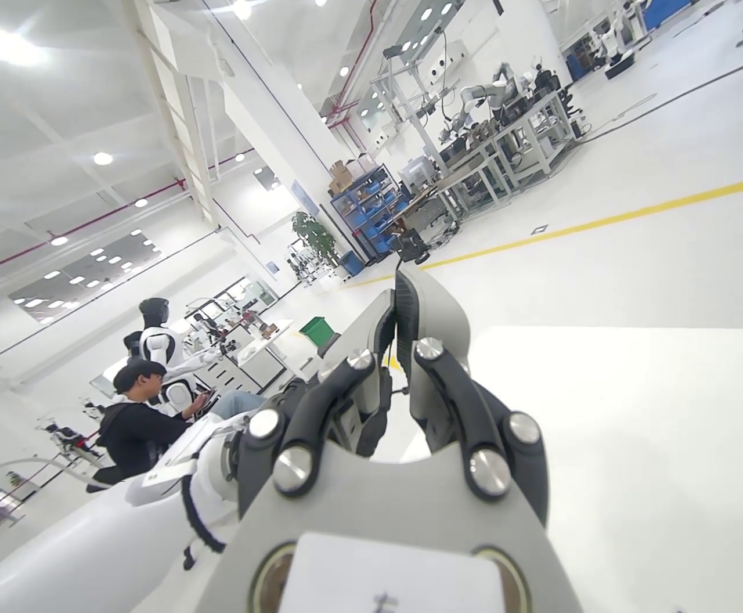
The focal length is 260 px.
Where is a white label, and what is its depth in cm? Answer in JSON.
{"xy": [336, 573], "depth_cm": 4.3}
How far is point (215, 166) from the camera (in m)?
5.755
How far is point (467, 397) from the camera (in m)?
0.071
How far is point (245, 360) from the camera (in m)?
2.183
